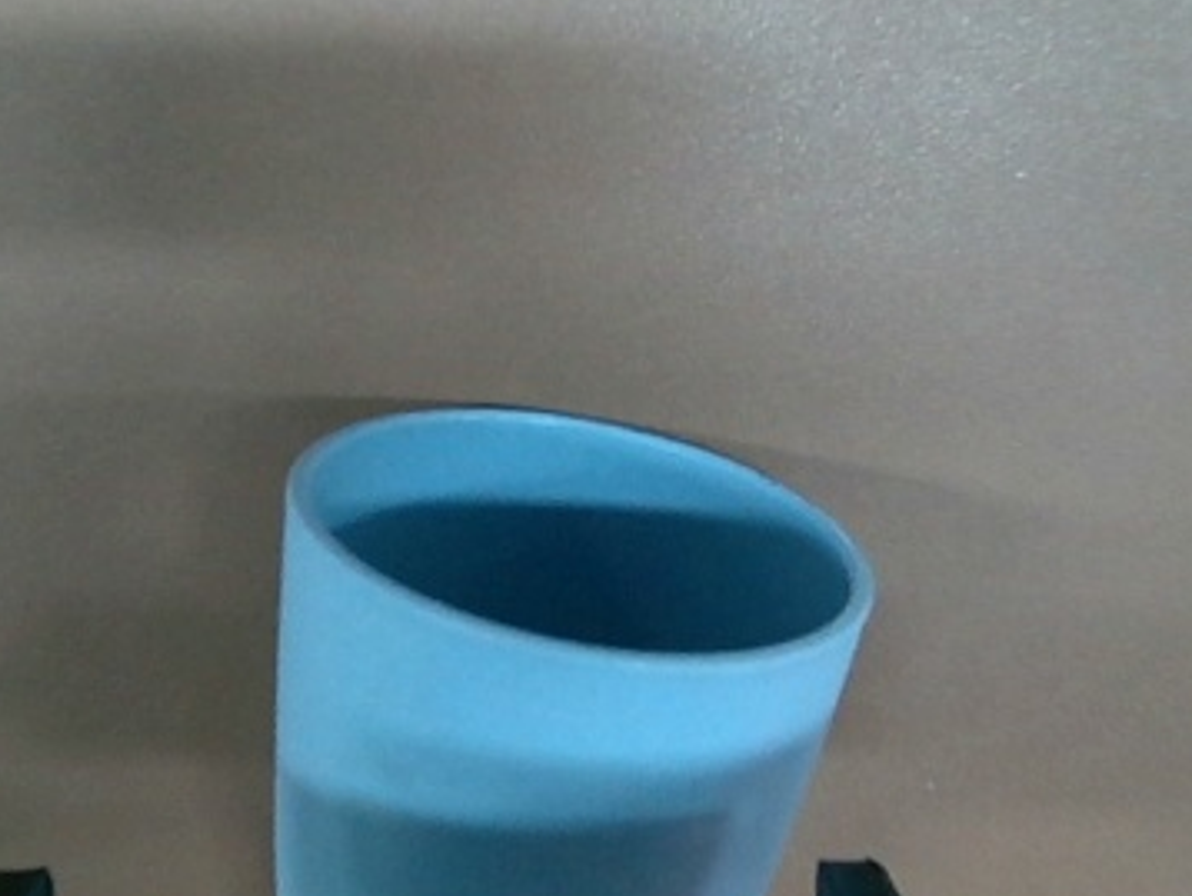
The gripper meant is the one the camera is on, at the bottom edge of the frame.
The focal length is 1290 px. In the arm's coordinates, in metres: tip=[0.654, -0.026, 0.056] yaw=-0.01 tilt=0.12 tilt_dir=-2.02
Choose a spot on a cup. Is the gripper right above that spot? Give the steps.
Cup: pixel (551, 781)
Where the gripper would land: (439, 887)
Offset right in the image ≈ 0.015 m
Offset up in the image ≈ 0.022 m
Image right, in the arm's axes = (cos(yaw), sin(yaw)) = (cos(-0.01), sin(-0.01)) = (1.000, -0.010)
Image up, in the arm's axes = (-sin(yaw), cos(yaw)) = (0.010, 1.000)
Move = offset right · image right + offset up · image up = 0.015 · (1.000, -0.010) + 0.022 · (0.010, 1.000) = (0.015, 0.022) m
New position = tip + move = (0.654, -0.026) + (0.015, 0.022) = (0.669, -0.004) m
Distance to move = √(0.015² + 0.022²) = 0.027 m
Lined up (within 0.02 m)? 0.027 ≥ 0.02, so no
